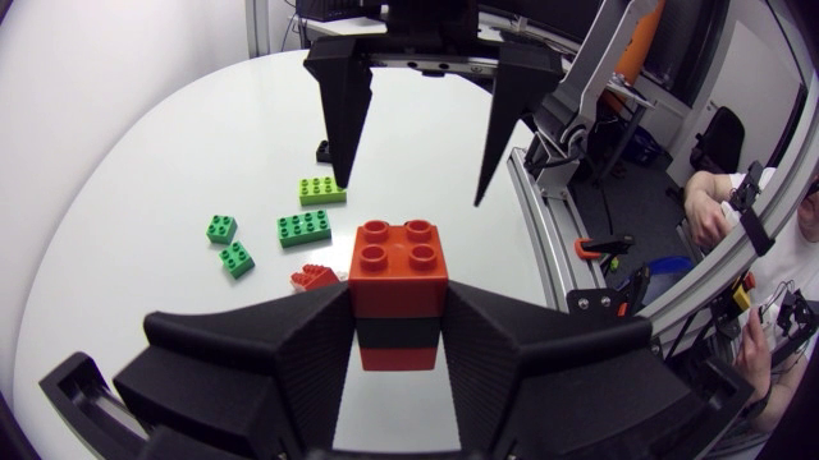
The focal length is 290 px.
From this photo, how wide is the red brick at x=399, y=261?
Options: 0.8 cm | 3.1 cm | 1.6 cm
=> 3.1 cm
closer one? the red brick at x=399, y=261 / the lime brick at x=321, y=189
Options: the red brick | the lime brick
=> the red brick
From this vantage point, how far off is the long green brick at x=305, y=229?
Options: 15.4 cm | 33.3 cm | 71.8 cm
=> 33.3 cm
